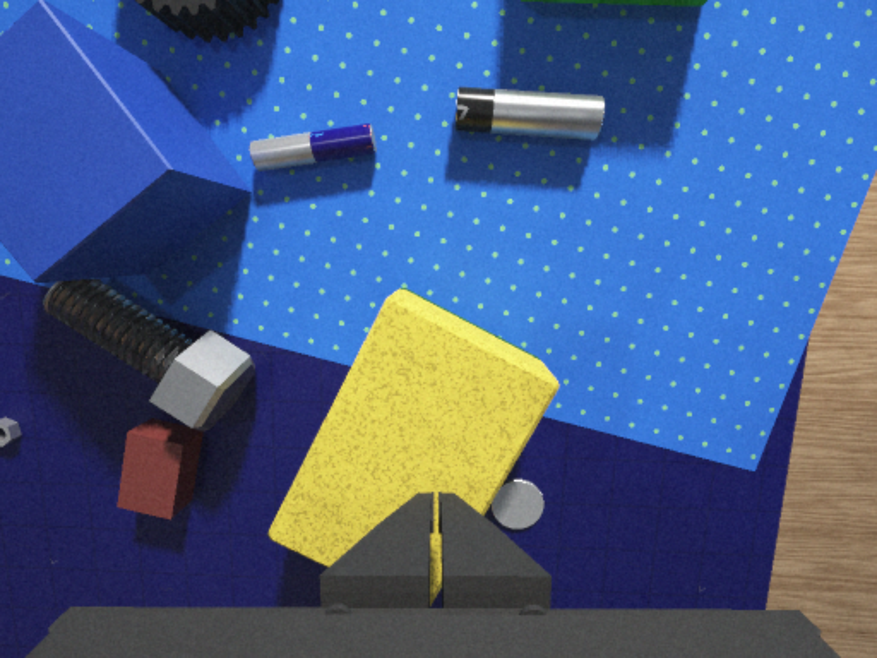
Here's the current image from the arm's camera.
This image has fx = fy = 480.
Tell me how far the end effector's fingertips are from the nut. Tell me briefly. Around 18.3 cm to the nut.
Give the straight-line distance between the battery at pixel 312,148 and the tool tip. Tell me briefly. My estimate: 12.5 cm.
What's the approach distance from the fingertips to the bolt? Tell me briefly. 3.3 cm from the fingertips.
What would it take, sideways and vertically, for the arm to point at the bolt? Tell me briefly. Roughly 10.1 cm to the left and 3.9 cm up.
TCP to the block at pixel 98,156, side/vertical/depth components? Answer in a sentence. Go 9.2 cm to the left, 9.8 cm up and 0.3 cm forward.
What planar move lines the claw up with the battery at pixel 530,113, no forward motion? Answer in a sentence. Jog 3.2 cm to the right and 11.9 cm up.
